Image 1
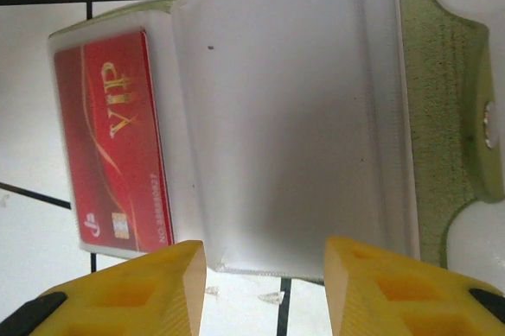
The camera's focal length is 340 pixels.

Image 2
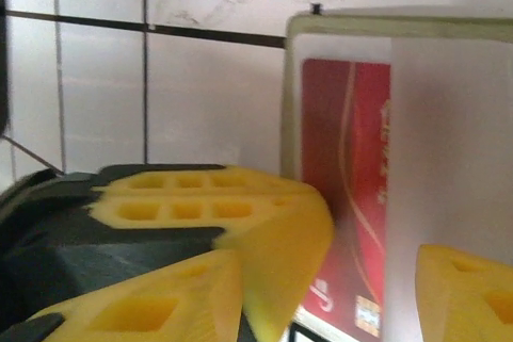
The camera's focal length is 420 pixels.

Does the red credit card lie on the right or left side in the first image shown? Left
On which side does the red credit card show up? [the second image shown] Right
